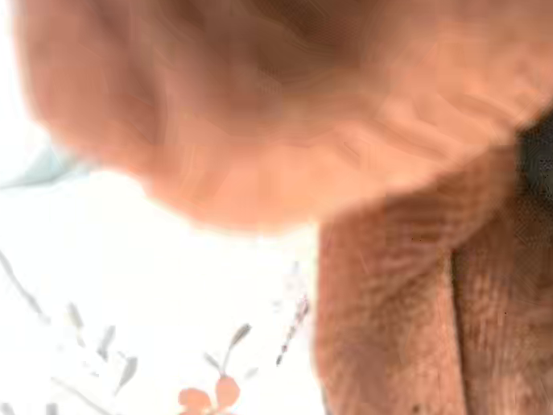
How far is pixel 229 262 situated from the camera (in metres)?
0.088

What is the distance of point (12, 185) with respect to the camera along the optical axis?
81 mm

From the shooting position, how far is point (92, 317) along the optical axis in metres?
0.087

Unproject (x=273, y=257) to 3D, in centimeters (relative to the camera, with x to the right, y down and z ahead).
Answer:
(0.0, 0.8, 9.0)

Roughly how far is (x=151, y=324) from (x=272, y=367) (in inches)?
0.79

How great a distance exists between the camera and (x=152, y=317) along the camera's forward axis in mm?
89

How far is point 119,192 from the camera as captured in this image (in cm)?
8.4

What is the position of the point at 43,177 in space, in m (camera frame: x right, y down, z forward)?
(-0.028, -0.003, 0.082)

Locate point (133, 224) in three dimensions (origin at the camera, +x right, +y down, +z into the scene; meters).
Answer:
(-0.019, 0.003, 0.085)

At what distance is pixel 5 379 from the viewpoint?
0.087 meters

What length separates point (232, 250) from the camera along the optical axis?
88 mm

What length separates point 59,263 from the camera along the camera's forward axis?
85mm

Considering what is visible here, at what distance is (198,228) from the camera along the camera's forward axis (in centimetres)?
8.7

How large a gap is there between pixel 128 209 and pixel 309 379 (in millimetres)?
39
